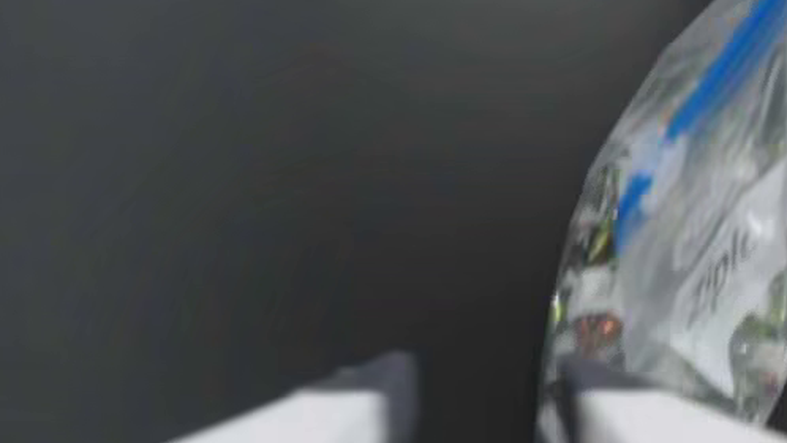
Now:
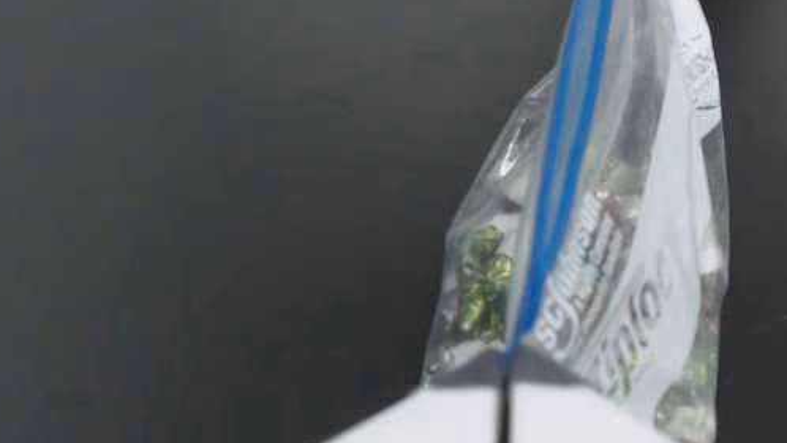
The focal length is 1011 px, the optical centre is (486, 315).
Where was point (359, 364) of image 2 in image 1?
[483, 283]
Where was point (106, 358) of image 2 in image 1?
[268, 255]
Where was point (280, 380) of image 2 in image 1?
[415, 289]
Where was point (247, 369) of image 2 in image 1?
[387, 277]
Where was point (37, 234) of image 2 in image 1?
[212, 147]
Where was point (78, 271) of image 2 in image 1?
[246, 181]
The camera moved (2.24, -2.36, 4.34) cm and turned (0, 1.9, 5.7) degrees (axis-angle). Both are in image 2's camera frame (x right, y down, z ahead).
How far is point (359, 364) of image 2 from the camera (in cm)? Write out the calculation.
Same point in image 1: (483, 283)
Lens distortion: small
With the camera's turn undone = (483, 283) rotated by (0, -1.9, -5.7) degrees = (446, 285)
Disparity in x = 446 - 359 = 87 px
Pixels from centre = 446 - 486 = -40 px
Depth = (focal length * move right - pixels from centre * move ahead) / disparity = (1011 * 2.24 - (-40) * 4.34) / 87 = (2264.64 - (-173.6)) / 87 = 2438.24 / 87 = 28.0 cm
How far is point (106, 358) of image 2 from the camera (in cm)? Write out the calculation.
Same point in image 1: (268, 255)
Lens distortion: small
With the camera's turn undone = (268, 255) rotated by (0, -1.9, -5.7) degrees = (228, 278)
Disparity in x = 228 - 106 = 122 px
Pixels from centre = 228 - 486 = -258 px
Depth = (focal length * move right - pixels from centre * move ahead) / disparity = (1011 * 2.24 - (-258) * 4.34) / 122 = (2264.64 - (-1119.72)) / 122 = 3384.36 / 122 = 27.7 cm
